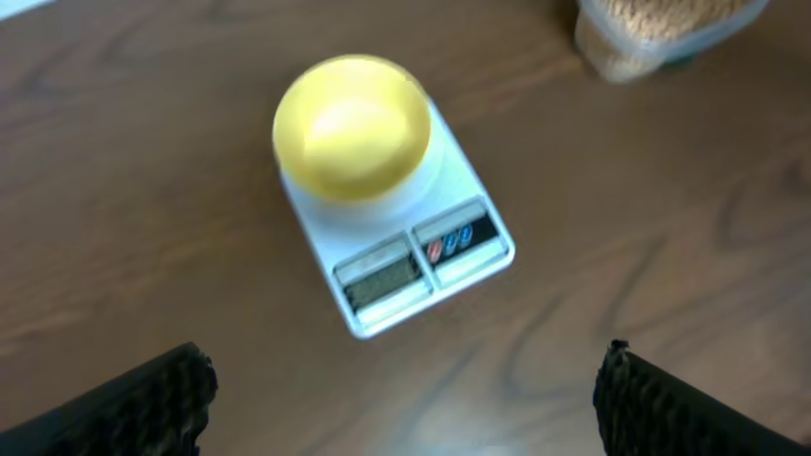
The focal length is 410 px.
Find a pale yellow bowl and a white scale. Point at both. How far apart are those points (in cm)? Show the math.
Pale yellow bowl: at (352, 113), depth ≈ 34.5 cm
White scale: at (407, 247), depth ≈ 34.3 cm
Difference across the image ≈ 12.1 cm
Depth difference = 34.5 − 34.3 = 0.2 cm
Distance = √(difference across the image² + depth difference²) = √(12.1² + 0.2²) = 12.1 cm
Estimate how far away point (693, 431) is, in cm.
6.6
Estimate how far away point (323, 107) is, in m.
0.338
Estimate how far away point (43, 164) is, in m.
0.387
